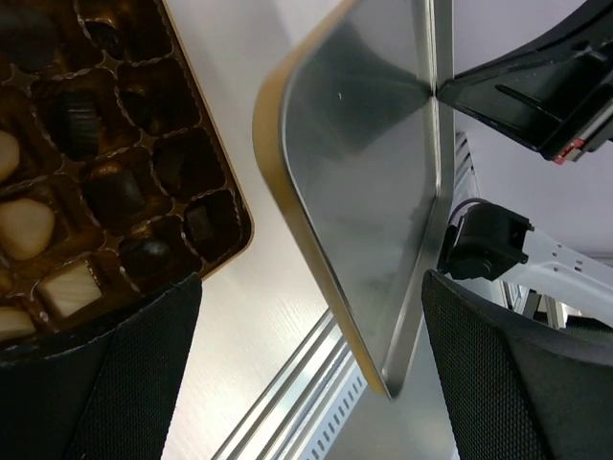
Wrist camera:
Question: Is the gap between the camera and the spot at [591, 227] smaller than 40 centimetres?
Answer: no

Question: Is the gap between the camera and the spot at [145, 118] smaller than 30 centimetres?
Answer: yes

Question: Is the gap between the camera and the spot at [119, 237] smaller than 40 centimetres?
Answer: yes

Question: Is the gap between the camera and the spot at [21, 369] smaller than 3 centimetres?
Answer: no

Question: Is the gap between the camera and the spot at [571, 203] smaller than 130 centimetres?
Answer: yes

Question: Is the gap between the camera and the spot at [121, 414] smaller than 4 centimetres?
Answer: no

